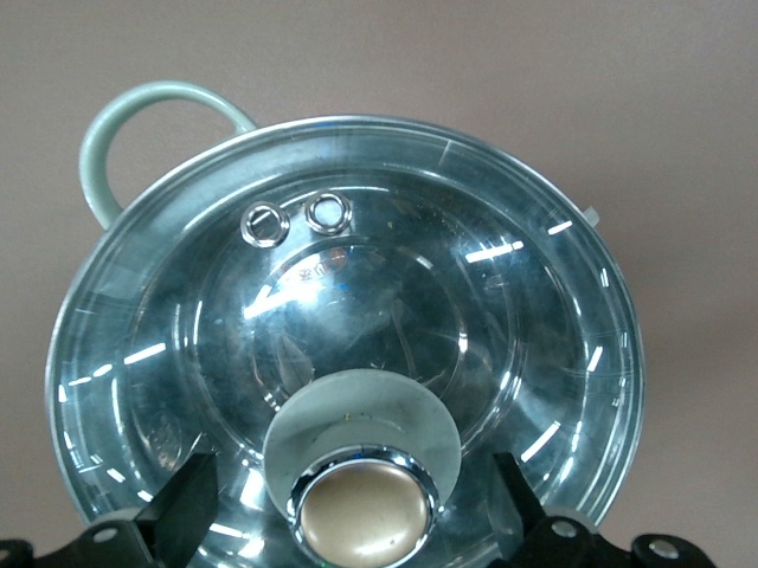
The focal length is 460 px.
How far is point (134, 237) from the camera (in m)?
0.16
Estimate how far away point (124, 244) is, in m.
0.16
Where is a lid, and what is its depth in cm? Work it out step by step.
Position in the image: (314, 249)
Endpoints: (52, 344), (638, 340)
Apparent span = sqrt((638 - 52)^2 + (344 - 340)^2) = 586 px
Physical span: about 21.7 cm
Distance from the camera = focal length * physical span / apparent span = 460 * 21.7 / 586 = 17.0 cm
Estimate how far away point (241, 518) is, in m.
0.18
